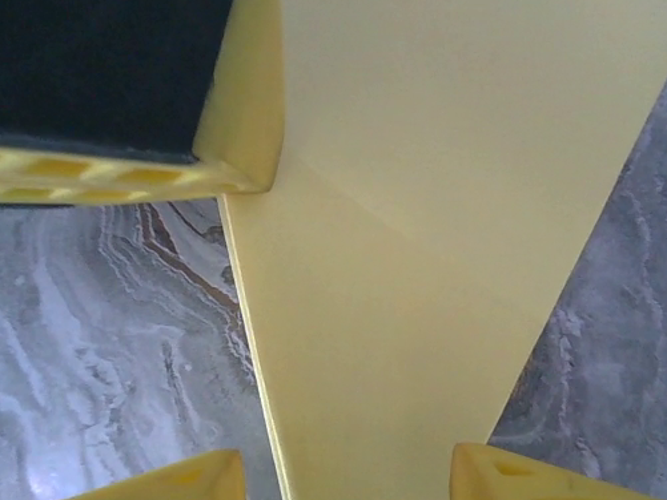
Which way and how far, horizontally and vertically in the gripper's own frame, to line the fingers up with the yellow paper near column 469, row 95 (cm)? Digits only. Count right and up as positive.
3.3, 5.7

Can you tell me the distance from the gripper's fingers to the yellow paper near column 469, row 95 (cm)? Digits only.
10.1

